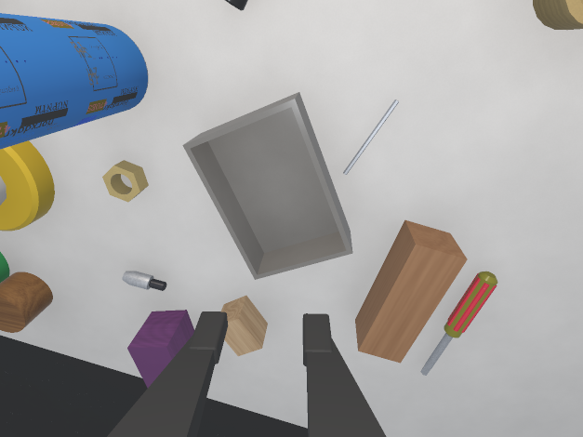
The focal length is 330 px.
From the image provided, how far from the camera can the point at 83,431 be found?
5.504 feet

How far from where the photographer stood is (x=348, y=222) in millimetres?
258

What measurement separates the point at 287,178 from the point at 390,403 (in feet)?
0.877

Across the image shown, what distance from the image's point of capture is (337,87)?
0.704ft

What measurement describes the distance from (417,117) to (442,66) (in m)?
0.032

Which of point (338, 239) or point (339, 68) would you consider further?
point (338, 239)

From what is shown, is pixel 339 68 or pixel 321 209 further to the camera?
pixel 321 209

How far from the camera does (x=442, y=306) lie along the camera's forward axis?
11.23 inches

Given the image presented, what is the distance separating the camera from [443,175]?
9.20 inches

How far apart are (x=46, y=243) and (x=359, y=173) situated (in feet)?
0.927

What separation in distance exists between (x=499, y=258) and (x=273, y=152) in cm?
19.2

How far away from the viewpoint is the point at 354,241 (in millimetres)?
265

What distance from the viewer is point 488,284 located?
0.254 m

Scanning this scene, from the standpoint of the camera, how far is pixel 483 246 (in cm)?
25.6

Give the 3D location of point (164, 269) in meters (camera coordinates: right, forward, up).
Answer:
(-0.114, 0.298, -0.046)

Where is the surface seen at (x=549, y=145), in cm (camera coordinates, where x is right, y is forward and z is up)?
(16.8, 21.8, 4.8)
